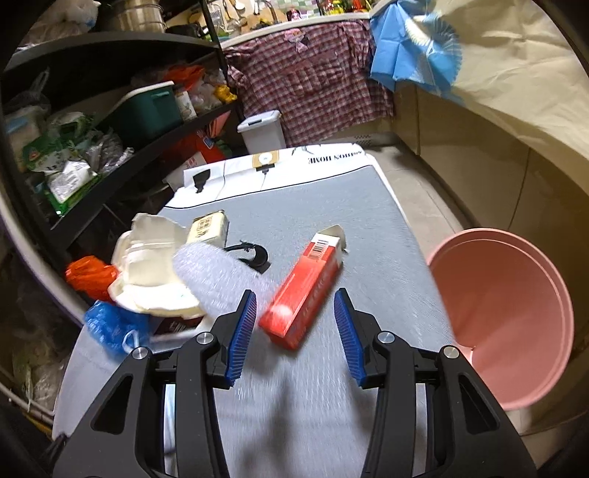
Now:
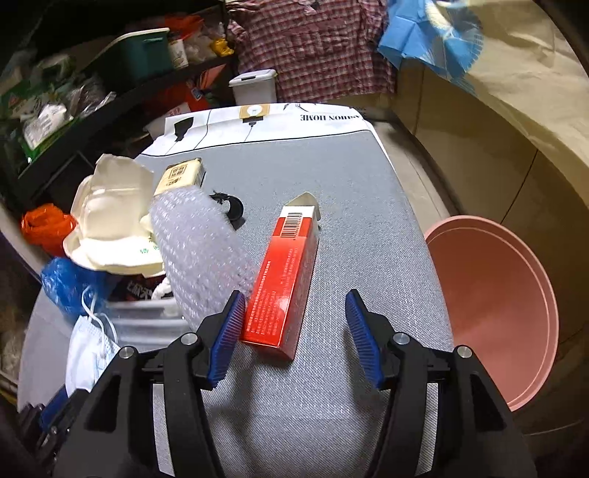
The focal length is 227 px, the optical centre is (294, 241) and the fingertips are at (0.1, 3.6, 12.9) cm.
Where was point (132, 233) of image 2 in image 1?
[170, 280]
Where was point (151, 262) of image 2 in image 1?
[190, 306]
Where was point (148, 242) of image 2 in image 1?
[186, 288]
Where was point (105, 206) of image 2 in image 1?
[144, 257]
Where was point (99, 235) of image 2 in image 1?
[140, 282]
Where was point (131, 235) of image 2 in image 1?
[169, 282]
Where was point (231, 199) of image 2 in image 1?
[257, 247]
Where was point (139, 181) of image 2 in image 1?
[173, 235]
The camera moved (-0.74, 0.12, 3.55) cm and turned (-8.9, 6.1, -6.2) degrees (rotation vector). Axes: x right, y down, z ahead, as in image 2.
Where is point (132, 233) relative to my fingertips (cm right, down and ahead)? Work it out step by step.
Match in image 1: (170, 280)
Lens distortion: too large to triangulate
Estimated depth ≈ 19.2 cm
Right of the camera ≈ -16.8 cm
Down from the camera ≈ -0.8 cm
Offset = (right, down, depth) - fingertips = (-16.8, -0.8, 19.2) - (0.1, 3.6, 12.9) = (-16.9, -4.4, 6.3) cm
Is that point where the fingertips would close? no
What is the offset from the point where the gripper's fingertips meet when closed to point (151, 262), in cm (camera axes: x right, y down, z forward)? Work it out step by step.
Match in image 1: (190, 306)
Lens distortion: too large to triangulate
Estimated depth ≈ 14.9 cm
Right of the camera ≈ -11.0 cm
Down from the camera ≈ 1.7 cm
Offset = (right, down, depth) - fingertips = (-11.0, 1.7, 14.9) - (0.1, 3.6, 12.9) = (-11.1, -1.9, 2.0) cm
Is that point where the fingertips would close? no
